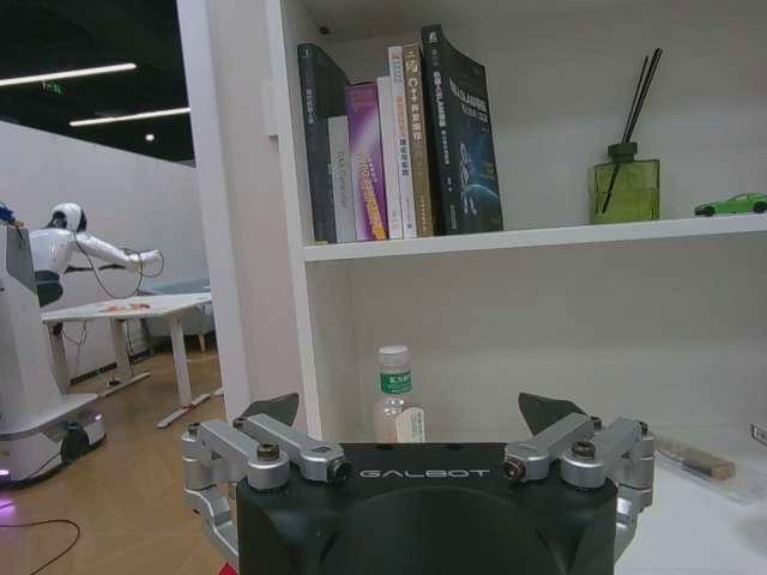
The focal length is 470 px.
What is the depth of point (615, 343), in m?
0.77
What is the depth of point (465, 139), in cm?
64.0
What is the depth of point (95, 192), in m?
4.49
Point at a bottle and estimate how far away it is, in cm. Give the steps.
Location: (632, 200)
Edge pixels: (591, 183), (659, 183)
Apparent span = 659 − 591 = 68 px
Actual span ≈ 9.4 cm
Distance = focal length × actual span / apparent span = 470 × 9.4 / 68 = 65.0 cm
